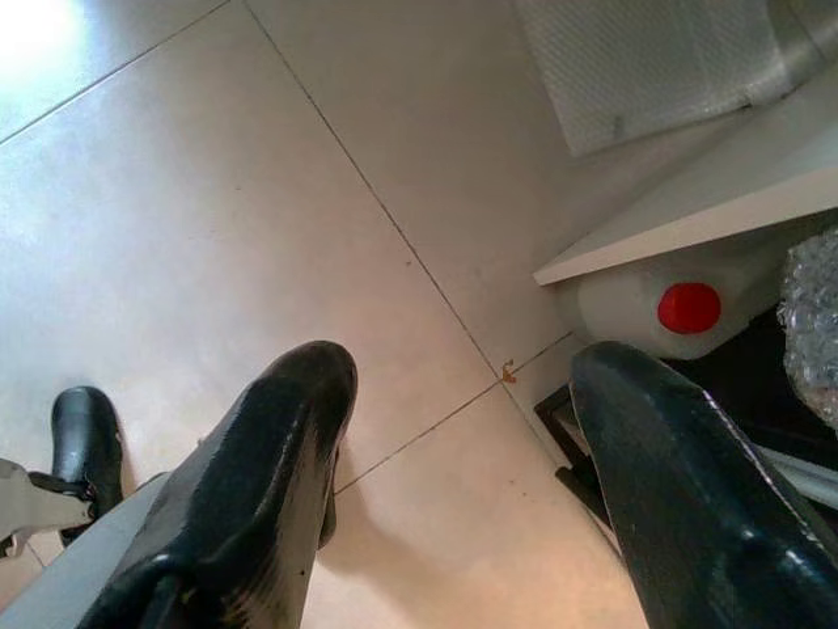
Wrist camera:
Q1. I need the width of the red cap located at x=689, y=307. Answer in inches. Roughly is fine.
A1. ~2 in.

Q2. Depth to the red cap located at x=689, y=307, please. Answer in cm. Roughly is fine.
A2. ~48 cm.

